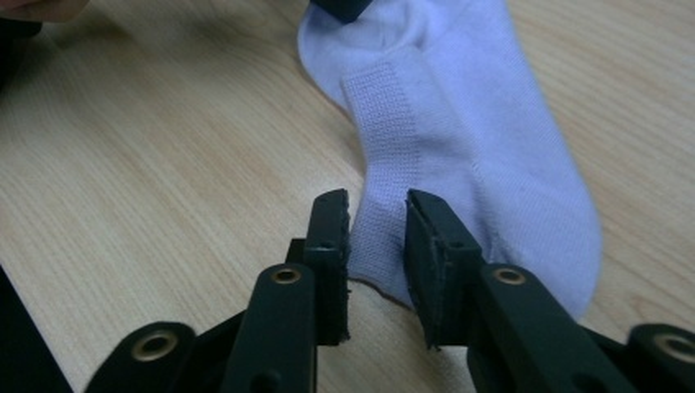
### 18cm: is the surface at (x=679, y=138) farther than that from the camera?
no

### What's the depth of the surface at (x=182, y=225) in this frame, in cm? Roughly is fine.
roughly 12cm

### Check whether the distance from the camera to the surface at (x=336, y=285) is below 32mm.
no

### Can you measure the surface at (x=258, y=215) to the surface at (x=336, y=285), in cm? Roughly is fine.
roughly 6cm

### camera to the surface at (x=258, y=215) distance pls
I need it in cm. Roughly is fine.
roughly 12cm

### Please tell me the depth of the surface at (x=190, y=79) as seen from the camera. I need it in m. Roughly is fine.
roughly 0.15m

